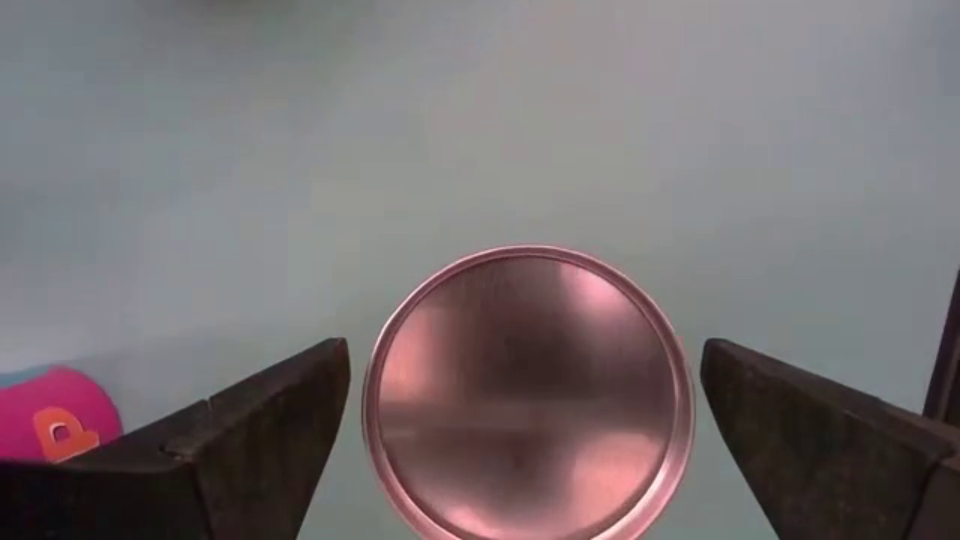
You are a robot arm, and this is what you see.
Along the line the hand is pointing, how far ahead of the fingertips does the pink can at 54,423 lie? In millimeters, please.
~45 mm
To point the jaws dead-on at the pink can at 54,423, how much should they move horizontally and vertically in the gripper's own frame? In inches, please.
6.4 in to the left, then 2.1 in down
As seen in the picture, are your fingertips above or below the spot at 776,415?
above
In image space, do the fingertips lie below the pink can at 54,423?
no
